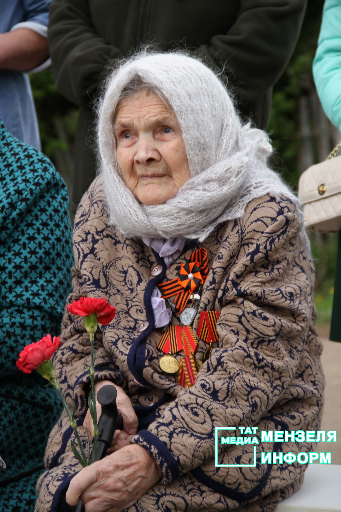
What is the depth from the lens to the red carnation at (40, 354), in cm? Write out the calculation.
Opposite edges: (18, 367), (59, 336)
Physical size across the view ≈ 7.8 cm
Size in the image = √((59 - 18)² + (367 - 336)²) = 51 px
Focal length ≈ 1730 px
Depth = focal length · physical size / size in the image = 1730 · 7.8 / 51 = 264.6 cm
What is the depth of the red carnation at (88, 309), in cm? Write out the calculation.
Opposite edges: (67, 304), (111, 320)
Physical size across the view ≈ 7.2 cm
Size in the image = √((111 - 67)² + (320 - 304)²) = 47 px
Depth = focal length · physical size / size in the image = 1730 · 7.2 / 47 = 265.0 cm
